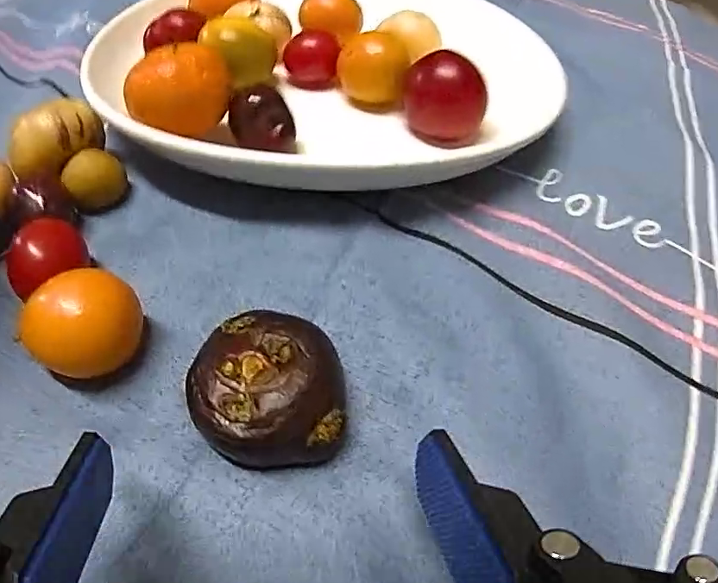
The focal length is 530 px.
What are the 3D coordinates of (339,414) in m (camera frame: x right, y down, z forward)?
(-0.005, 0.033, 0.140)

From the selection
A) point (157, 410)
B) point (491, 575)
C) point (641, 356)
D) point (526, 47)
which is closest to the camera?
point (491, 575)

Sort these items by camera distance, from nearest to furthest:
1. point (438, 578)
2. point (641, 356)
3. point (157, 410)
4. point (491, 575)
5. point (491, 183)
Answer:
point (491, 575) → point (438, 578) → point (157, 410) → point (641, 356) → point (491, 183)

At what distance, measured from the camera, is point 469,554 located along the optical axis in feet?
0.285

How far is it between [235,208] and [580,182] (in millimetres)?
160

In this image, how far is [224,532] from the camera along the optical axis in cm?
12.6

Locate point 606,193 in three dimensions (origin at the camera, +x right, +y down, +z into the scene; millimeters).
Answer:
(120, -46, 232)

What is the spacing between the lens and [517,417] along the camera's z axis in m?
0.156

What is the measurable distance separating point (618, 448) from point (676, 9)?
1.773 feet

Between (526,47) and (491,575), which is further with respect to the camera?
(526,47)

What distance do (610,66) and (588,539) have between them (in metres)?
0.318

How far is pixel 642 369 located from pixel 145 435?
16.7 centimetres

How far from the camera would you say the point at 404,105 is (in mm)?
236

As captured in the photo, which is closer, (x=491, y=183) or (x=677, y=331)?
(x=677, y=331)

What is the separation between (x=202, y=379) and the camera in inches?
5.39

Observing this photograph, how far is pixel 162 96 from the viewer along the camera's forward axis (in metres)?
0.181

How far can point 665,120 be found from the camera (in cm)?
28.1

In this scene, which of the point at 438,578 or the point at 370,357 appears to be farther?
the point at 370,357

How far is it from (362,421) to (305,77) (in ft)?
0.598

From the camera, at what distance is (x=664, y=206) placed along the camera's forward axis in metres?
0.228

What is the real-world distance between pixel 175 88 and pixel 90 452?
14.1 cm

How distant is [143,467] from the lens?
135 millimetres

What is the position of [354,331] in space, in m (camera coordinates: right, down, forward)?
(-0.001, 0.013, 0.172)
